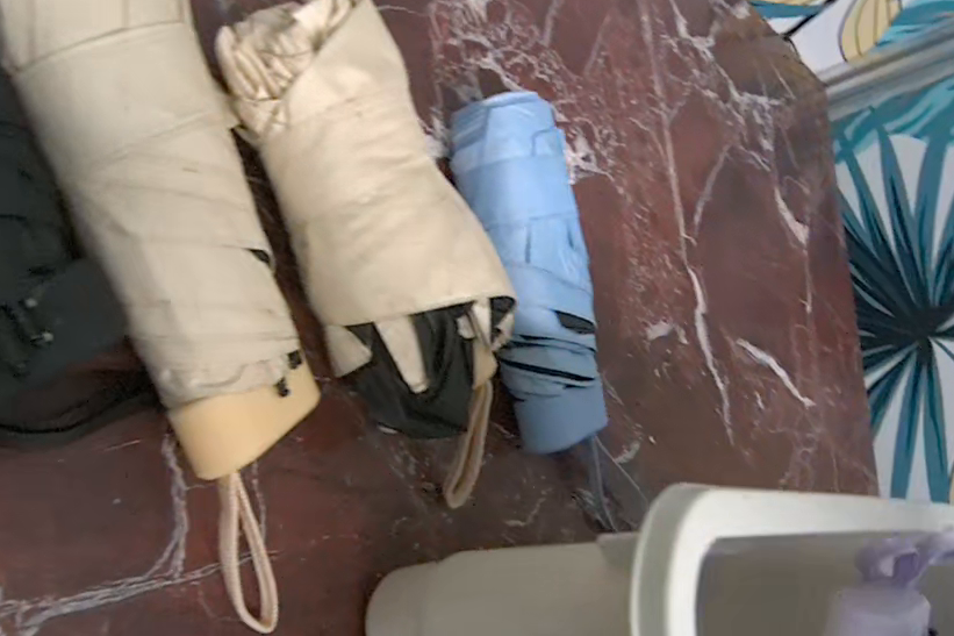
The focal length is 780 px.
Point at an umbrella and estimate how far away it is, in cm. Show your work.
Position in the image: (90, 13)
Edge pixels: (109, 278), (257, 215)
Size in pixels = √((257 - 109)² + (278 - 215)²) = 161 px
Physical size ≈ 4.8 cm
Depth = focal length × physical size / size in pixels = 780 × 4.8 / 161 = 23.3 cm
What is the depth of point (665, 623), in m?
0.177
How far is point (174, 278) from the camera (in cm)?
22.8
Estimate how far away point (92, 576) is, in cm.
23.3
